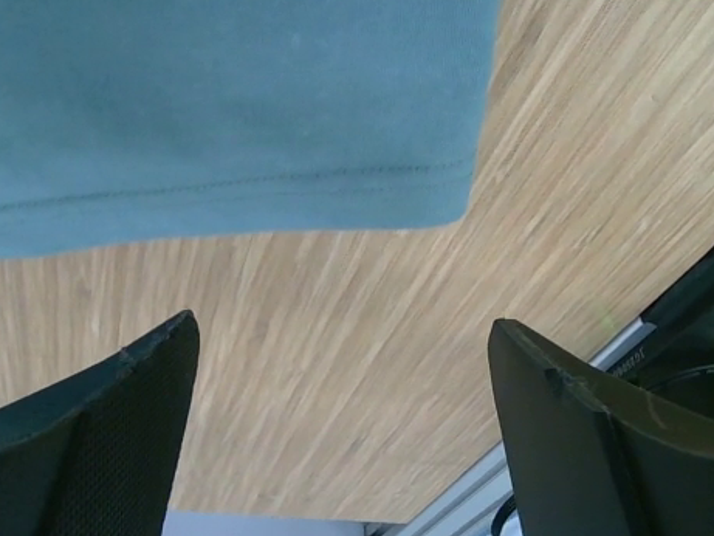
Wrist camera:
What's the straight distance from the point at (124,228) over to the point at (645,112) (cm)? about 16.8 centimetres
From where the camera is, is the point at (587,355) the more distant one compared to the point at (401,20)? yep
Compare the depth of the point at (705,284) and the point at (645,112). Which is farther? the point at (705,284)
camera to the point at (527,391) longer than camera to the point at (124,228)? nope
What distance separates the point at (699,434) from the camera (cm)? about 7.4 centimetres
